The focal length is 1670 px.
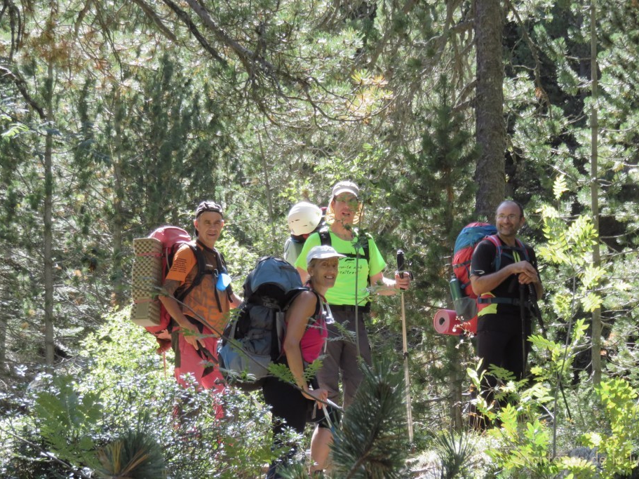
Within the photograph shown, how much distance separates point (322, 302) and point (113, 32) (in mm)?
7259

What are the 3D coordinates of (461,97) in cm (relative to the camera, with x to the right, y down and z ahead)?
(151, -151, 1784)

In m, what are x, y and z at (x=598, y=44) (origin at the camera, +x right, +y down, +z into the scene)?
(2.96, -2.07, 17.76)

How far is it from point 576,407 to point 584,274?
390 cm

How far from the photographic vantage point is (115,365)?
9799 mm

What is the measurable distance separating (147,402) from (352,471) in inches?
107

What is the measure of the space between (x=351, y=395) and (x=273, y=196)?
13.4 m

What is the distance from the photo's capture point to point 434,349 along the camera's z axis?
17522 millimetres

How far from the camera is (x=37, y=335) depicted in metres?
30.9

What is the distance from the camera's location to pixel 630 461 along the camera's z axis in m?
6.46

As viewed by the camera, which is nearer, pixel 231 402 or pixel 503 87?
pixel 231 402

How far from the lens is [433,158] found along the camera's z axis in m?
15.3

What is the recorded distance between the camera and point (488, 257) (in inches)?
419

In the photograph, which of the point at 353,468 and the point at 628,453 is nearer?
the point at 353,468

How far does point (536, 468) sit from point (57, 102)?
73.5 ft

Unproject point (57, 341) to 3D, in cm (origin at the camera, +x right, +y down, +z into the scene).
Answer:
(-504, 196, 3223)

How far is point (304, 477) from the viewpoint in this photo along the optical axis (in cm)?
485

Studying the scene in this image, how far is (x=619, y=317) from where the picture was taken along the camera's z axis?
57.2 feet

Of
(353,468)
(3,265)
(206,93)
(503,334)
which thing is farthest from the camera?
(3,265)

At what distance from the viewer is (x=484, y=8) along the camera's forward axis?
1666 centimetres

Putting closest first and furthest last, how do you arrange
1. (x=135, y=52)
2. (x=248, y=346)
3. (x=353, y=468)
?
(x=353, y=468) → (x=248, y=346) → (x=135, y=52)

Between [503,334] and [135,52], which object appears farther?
[135,52]

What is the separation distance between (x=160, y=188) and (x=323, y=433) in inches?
895
